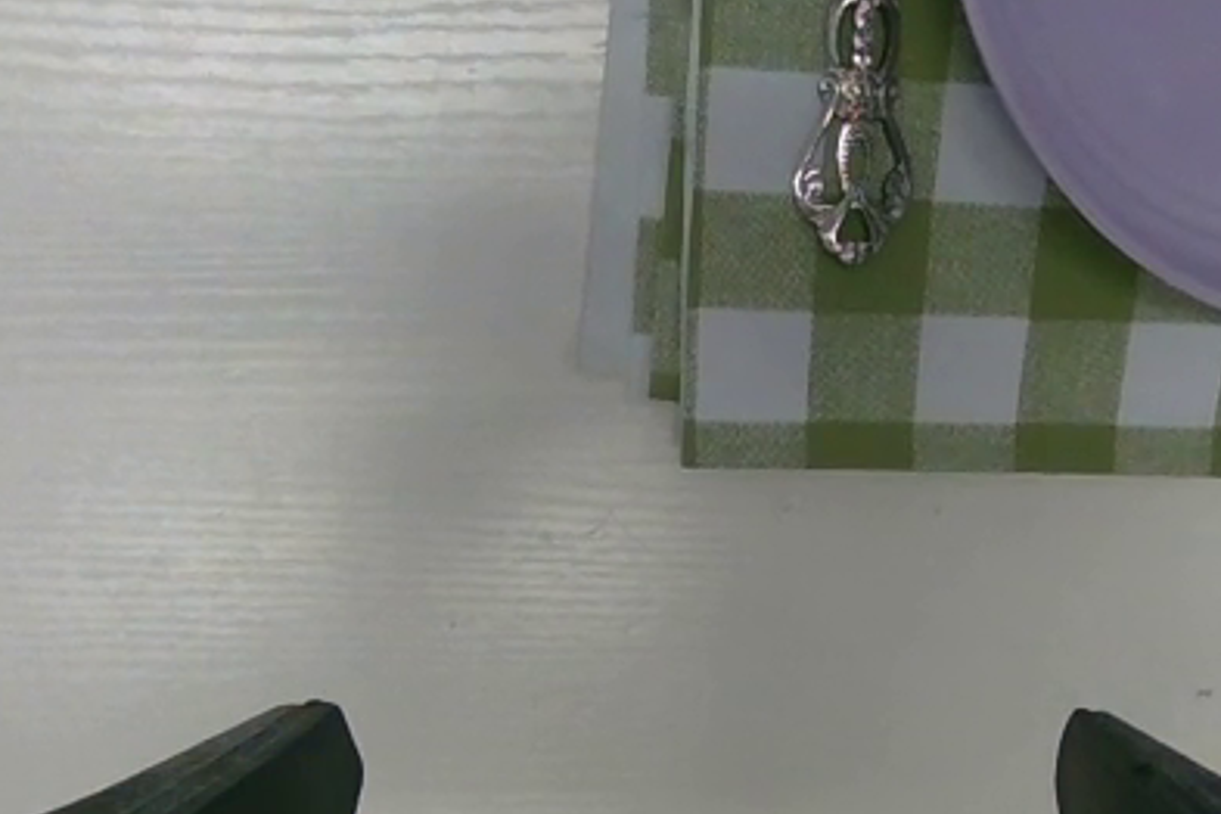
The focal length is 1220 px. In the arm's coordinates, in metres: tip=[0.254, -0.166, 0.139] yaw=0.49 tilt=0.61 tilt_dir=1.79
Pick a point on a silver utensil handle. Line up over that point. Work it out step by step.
Silver utensil handle: at (852, 184)
Spot straight below the gripper: (615, 490)
Error right in the picture: about 0.052 m
Error up in the picture: about 0.065 m
Picture right, in the arm's axes = (cos(yaw), sin(yaw)) = (cos(0.49), sin(0.49)) = (0.882, 0.471)
Picture up, in the arm's axes = (-sin(yaw), cos(yaw)) = (-0.471, 0.882)
Move = error right * picture right + error up * picture up = 0.052 * (0.882, 0.471) + 0.065 * (-0.471, 0.882) = (0.015, 0.082) m
Goal = tip + move = (0.254, -0.166) + (0.015, 0.082) = (0.269, -0.084) m
Distance to move = sqrt(0.015^2 + 0.082^2) = 0.083 m
Lined up before the move (within 0.02 m)? 0.083 >= 0.02, so no
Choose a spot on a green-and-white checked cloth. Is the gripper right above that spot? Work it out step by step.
Green-and-white checked cloth: at (1005, 346)
Spot straight below the gripper: (615, 490)
Error right in the picture: about 0.088 m
Error up in the picture: about 0.031 m
Picture right, in the arm's axes = (cos(yaw), sin(yaw)) = (cos(0.49), sin(0.49)) = (0.882, 0.471)
Picture up, in the arm's axes = (-sin(yaw), cos(yaw)) = (-0.471, 0.882)
Move = error right * picture right + error up * picture up = 0.088 * (0.882, 0.471) + 0.031 * (-0.471, 0.882) = (0.063, 0.069) m
Goal = tip + move = (0.254, -0.166) + (0.063, 0.069) = (0.317, -0.097) m
Distance to move = sqrt(0.063^2 + 0.069^2) = 0.093 m
Lined up (within 0.02 m)? 0.093 >= 0.02, so no
